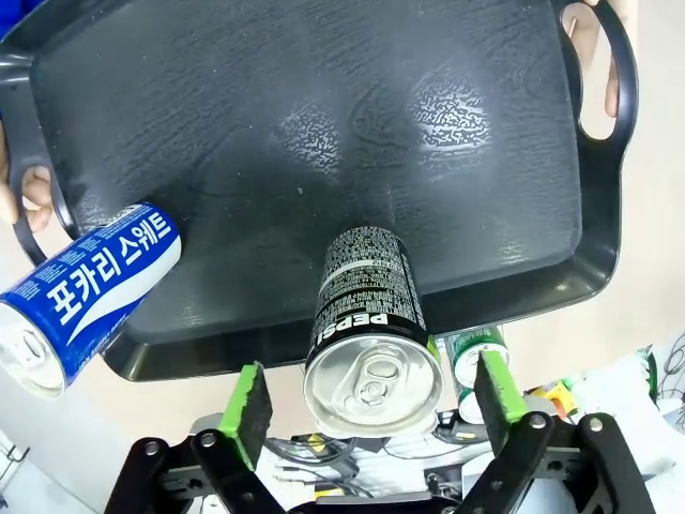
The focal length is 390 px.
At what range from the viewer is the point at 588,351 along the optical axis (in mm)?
475

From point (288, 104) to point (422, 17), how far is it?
0.356 ft

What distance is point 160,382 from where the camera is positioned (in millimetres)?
551

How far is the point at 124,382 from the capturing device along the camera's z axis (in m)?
0.57

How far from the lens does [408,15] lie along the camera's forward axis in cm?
21.7

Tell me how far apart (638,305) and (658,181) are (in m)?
0.18

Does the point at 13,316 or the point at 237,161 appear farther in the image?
the point at 237,161

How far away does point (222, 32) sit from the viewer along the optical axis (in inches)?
8.89

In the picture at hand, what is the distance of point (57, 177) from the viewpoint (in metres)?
0.27

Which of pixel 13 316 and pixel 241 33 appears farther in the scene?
pixel 241 33

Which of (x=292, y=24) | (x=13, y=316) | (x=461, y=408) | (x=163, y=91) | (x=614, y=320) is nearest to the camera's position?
(x=13, y=316)

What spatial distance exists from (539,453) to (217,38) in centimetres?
28.3

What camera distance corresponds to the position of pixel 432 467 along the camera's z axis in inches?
32.01

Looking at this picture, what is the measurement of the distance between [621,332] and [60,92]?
2.359 feet

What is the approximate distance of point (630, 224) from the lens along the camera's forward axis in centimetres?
39.1

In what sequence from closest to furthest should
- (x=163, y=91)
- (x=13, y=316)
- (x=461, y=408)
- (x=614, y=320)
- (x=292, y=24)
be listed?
(x=13, y=316) < (x=292, y=24) < (x=163, y=91) < (x=461, y=408) < (x=614, y=320)

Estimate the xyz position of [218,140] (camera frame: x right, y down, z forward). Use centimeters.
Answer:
(-8.7, -8.6, 26.0)

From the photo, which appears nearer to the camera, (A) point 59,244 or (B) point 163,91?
(B) point 163,91

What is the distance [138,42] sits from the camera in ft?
0.74

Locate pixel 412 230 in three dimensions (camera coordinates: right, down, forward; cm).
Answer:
(5.3, -2.3, 28.4)

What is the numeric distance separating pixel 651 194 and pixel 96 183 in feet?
1.97

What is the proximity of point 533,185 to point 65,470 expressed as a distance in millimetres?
3597

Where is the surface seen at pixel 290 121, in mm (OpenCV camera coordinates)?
(-34, -96, 253)
